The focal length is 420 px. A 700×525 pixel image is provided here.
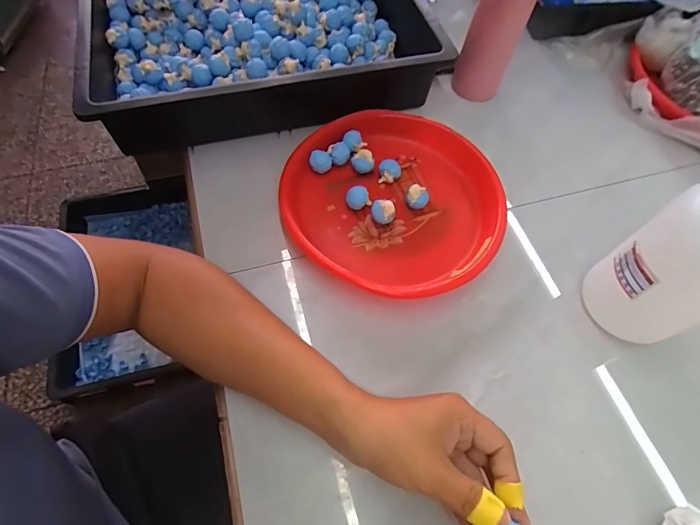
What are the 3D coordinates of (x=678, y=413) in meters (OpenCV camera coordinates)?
(0.306, 0.140, 0.418)

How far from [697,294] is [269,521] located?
39.9 centimetres

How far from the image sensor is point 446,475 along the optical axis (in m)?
0.311

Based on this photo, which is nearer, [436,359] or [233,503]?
[233,503]

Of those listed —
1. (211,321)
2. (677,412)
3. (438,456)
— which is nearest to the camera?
(438,456)

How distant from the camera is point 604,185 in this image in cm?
55.6

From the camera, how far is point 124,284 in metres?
0.362

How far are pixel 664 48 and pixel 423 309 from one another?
53.6 cm

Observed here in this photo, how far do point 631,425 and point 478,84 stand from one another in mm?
437

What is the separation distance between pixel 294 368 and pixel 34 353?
192mm

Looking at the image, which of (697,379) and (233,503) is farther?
(697,379)

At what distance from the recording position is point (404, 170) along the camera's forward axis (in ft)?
1.747

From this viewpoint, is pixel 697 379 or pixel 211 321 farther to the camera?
pixel 697 379

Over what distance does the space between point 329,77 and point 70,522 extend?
1.601ft

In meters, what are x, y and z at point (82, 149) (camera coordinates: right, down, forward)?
(-0.921, -0.392, 1.384)

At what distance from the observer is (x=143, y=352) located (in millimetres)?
1106

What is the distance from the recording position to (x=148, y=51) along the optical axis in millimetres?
556

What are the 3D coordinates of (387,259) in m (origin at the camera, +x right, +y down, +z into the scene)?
(0.040, -0.005, 0.474)

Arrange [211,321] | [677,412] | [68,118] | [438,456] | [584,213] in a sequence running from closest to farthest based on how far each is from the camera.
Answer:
[438,456] < [211,321] < [677,412] < [584,213] < [68,118]

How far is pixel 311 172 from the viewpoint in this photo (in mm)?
515

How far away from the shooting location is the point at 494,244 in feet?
1.516

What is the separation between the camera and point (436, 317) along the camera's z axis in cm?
45.0

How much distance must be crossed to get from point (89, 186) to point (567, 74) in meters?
1.393
